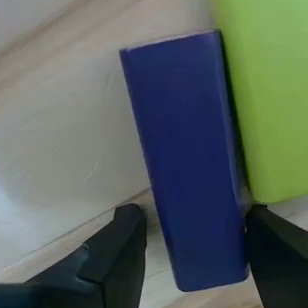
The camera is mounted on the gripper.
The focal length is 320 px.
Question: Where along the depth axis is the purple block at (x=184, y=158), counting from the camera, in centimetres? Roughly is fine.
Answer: 8 cm

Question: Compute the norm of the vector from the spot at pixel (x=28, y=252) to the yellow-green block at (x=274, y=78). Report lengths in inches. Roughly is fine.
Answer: 4 in

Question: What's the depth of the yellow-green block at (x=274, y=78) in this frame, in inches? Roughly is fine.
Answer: 3 in

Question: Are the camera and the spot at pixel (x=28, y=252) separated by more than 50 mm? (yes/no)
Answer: yes

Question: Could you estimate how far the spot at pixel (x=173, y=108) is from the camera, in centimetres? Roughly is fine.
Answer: 8 cm

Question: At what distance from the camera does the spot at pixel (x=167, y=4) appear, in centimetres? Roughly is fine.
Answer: 8 cm

